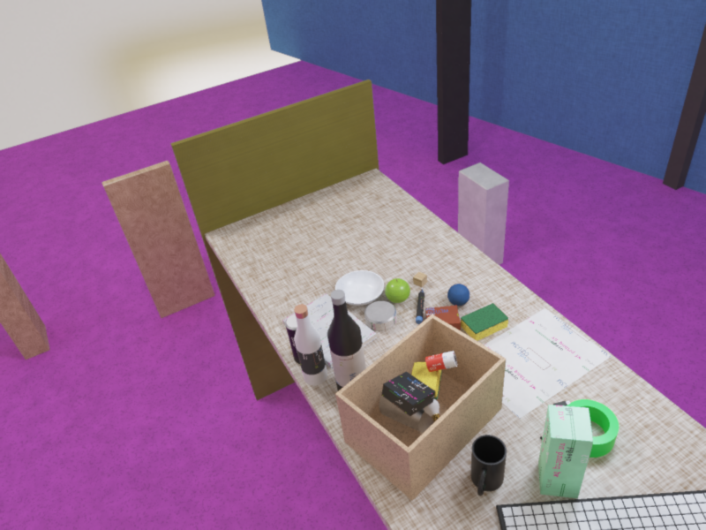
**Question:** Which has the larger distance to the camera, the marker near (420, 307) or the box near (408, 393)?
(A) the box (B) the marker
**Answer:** (B) the marker

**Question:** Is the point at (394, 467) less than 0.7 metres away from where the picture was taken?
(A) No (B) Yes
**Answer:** (A) No

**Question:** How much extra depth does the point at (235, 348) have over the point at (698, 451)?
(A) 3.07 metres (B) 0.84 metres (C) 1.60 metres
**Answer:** (C) 1.60 metres

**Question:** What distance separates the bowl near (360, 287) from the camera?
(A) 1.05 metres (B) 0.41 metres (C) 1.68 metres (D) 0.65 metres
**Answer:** (C) 1.68 metres

